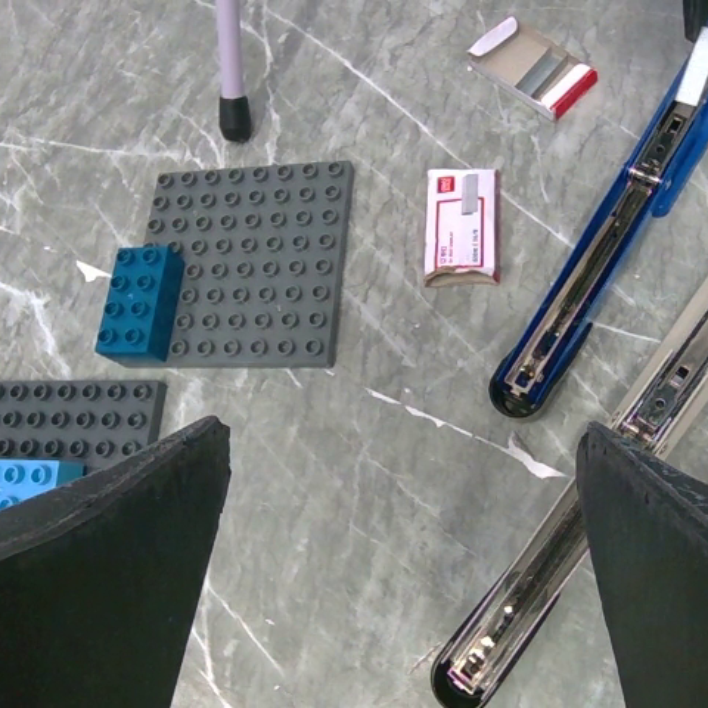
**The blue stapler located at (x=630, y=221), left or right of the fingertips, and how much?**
0.107 metres right

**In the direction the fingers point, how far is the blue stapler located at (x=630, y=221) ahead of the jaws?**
0.176 metres

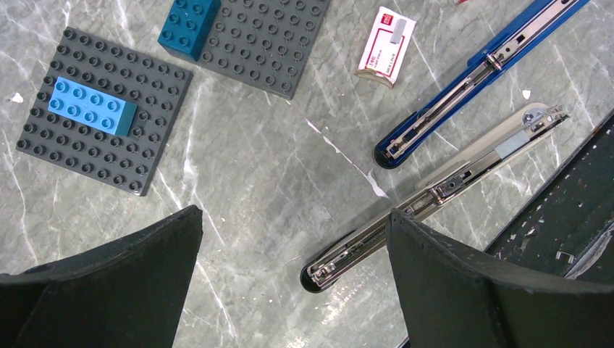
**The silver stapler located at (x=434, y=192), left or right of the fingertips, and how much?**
0.120 metres right

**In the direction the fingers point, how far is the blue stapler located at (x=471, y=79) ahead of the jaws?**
0.168 metres

